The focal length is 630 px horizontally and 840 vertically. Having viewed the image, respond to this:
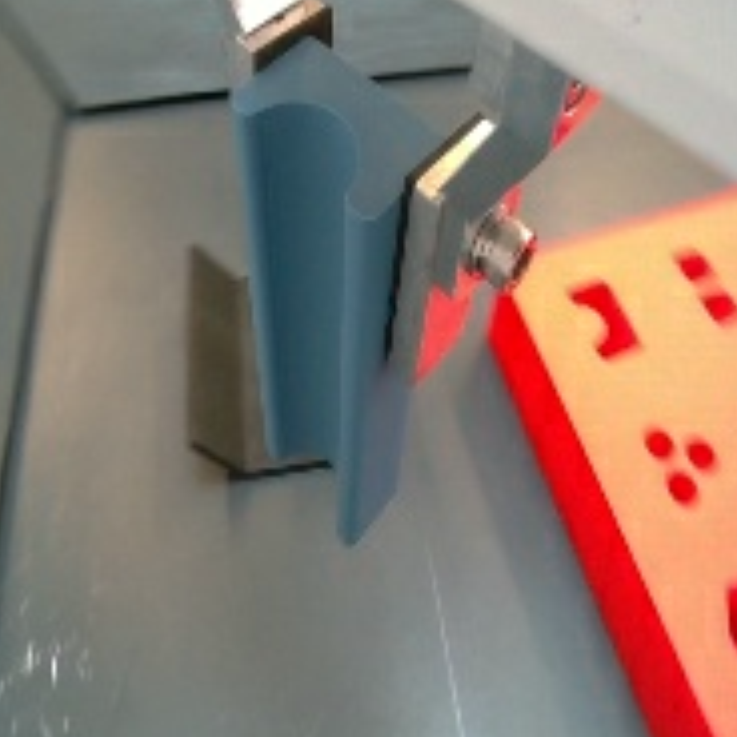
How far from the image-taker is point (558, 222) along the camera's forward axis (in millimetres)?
481

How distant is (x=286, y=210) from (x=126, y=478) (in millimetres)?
272

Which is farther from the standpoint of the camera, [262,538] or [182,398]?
[182,398]

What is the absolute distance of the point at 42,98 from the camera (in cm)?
51.1

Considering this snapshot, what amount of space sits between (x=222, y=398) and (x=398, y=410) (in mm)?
230

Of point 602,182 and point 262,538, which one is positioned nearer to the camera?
point 262,538

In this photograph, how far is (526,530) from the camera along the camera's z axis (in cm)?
36.3

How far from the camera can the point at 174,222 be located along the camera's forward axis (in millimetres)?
470

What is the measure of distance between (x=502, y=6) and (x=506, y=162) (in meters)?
0.03

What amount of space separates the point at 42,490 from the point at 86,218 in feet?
0.59

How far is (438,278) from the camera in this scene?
0.378 feet

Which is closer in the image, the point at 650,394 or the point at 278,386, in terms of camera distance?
the point at 278,386

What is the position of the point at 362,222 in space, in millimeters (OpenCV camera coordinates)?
(-1, -19, 110)

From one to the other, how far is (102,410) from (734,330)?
0.38m

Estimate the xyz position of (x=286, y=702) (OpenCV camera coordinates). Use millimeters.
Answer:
(-42, 128, 312)

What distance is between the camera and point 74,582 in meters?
0.34

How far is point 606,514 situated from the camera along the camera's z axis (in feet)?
1.05

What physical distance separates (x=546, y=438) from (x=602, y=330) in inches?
2.17

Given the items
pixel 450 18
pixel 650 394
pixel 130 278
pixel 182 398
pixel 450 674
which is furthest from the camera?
pixel 450 18

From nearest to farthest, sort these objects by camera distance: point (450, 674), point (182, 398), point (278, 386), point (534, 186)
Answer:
point (278, 386), point (450, 674), point (182, 398), point (534, 186)

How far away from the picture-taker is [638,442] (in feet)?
1.09

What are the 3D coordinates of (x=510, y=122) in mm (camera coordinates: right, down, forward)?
(23, -30, 104)

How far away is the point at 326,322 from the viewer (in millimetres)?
162
